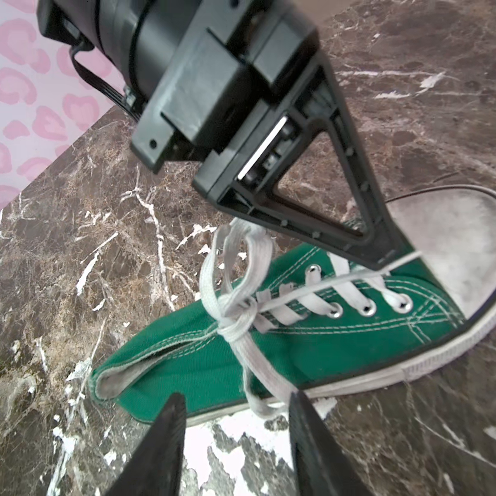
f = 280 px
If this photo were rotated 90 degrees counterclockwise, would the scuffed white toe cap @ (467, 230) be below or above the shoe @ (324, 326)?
above
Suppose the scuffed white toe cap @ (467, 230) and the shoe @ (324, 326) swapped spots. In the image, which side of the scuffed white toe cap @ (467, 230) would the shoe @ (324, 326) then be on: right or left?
right
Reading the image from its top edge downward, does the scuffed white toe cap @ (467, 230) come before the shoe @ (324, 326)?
yes
